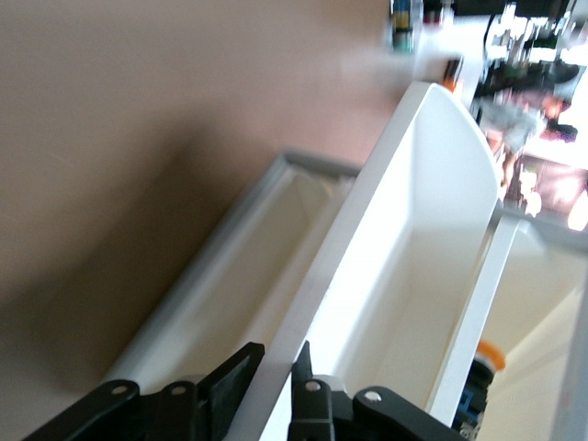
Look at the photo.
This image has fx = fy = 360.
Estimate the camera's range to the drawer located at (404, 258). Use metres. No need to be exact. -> It's about 0.30 m away.
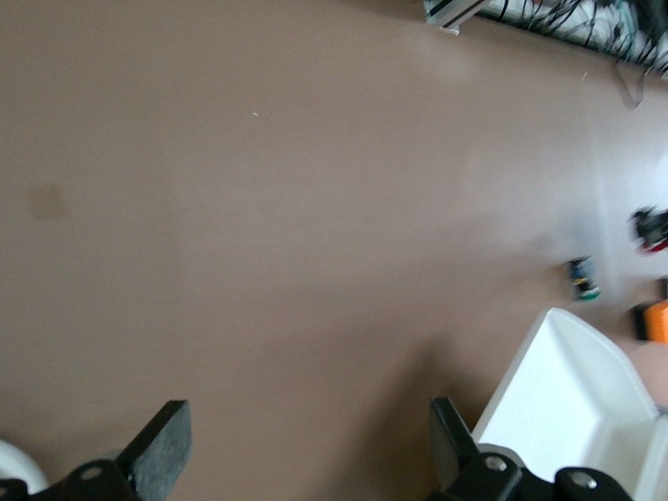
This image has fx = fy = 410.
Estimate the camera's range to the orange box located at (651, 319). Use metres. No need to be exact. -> It's about 0.86 m away.
